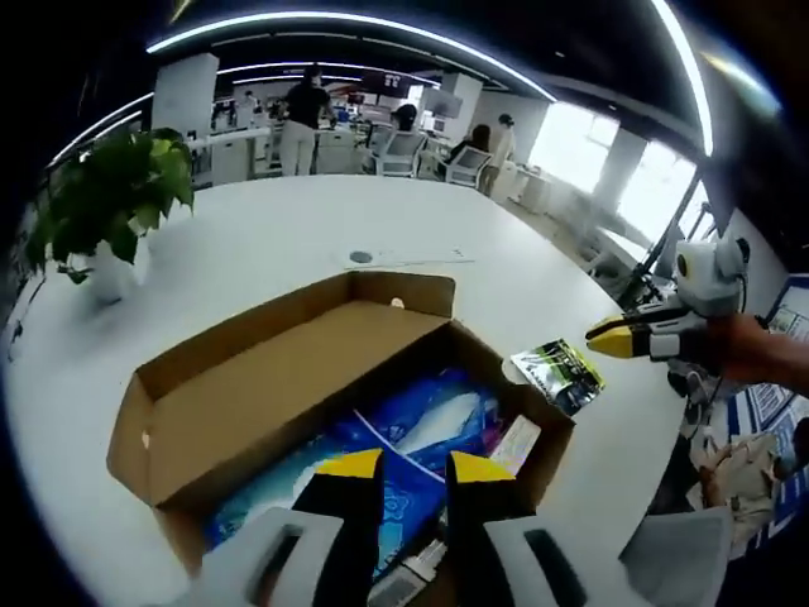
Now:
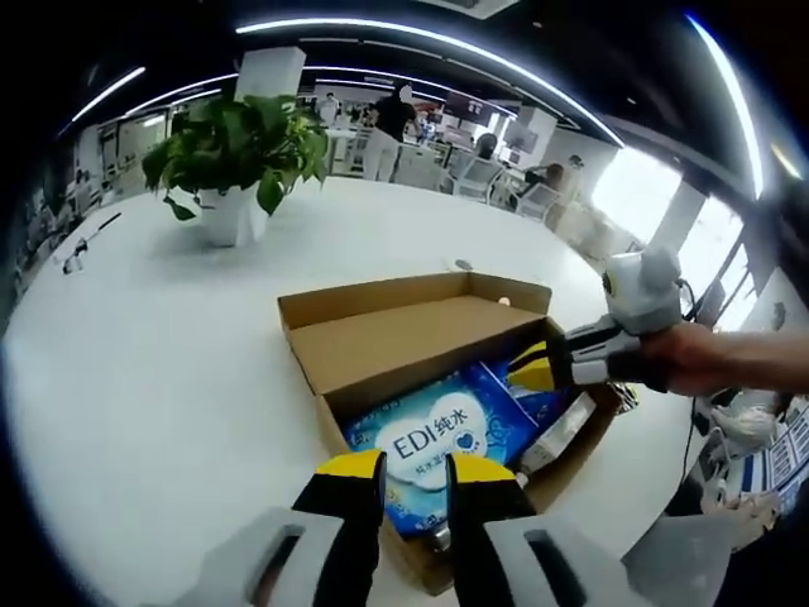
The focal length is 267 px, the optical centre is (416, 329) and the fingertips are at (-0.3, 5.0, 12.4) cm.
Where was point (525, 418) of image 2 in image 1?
[427, 476]
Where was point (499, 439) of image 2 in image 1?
[394, 512]
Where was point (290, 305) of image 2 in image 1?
[149, 373]
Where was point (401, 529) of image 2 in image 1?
out of view
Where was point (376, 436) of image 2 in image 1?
[244, 523]
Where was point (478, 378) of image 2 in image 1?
[351, 436]
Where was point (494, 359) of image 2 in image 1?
[378, 398]
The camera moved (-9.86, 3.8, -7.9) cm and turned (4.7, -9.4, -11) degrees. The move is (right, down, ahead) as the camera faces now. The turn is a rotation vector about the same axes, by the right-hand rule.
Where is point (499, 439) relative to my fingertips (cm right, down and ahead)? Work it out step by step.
Same point in image 1: (394, 512)
Lens distortion: too large to triangulate
Estimated depth ≈ 23.1 cm
Right of the camera ≈ 8.0 cm
Down from the camera ≈ 10.5 cm
Offset = (right, down, depth) − fingertips = (8.0, 10.5, 23.1) − (-0.3, 5.0, 12.4) = (8.3, 5.5, 10.7) cm
Is that point where the fingertips would close? no
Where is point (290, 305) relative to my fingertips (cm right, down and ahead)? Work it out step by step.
Same point in image 1: (149, 373)
Lens distortion: too large to triangulate
Estimated depth ≈ 27.9 cm
Right of the camera ≈ -14.4 cm
Down from the camera ≈ -2.8 cm
Offset = (right, down, depth) − fingertips = (-14.4, -2.8, 27.9) − (-0.3, 5.0, 12.4) = (-14.1, -7.8, 15.5) cm
Is that point where the fingertips would close? no
